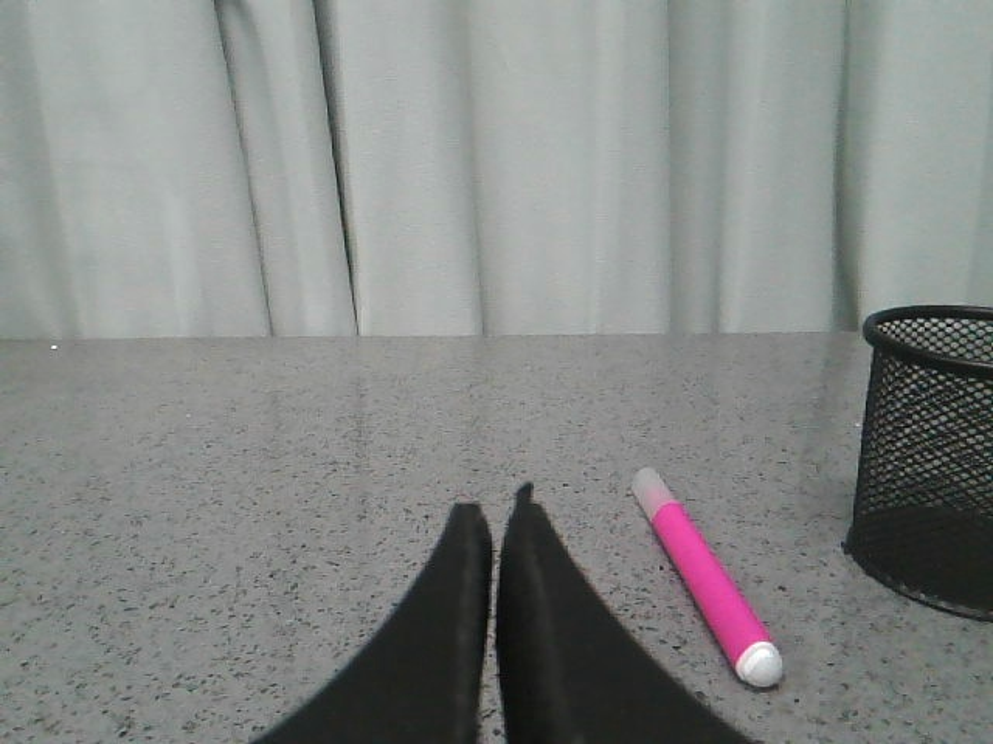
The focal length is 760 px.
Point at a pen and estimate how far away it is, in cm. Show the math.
Position in the image: (706, 578)
Edges: (688, 589), (724, 568)
Size in the image = √((724 - 688)² + (589 - 568)²) = 42 px
True size ≈ 1.6 cm
Depth = focal length · true size / size in the image = 760 · 1.6 / 42 = 29.0 cm
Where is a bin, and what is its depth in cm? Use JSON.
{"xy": [931, 453], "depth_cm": 28.0}
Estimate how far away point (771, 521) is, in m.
0.346
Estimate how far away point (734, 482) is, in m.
0.383
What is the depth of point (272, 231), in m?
0.628
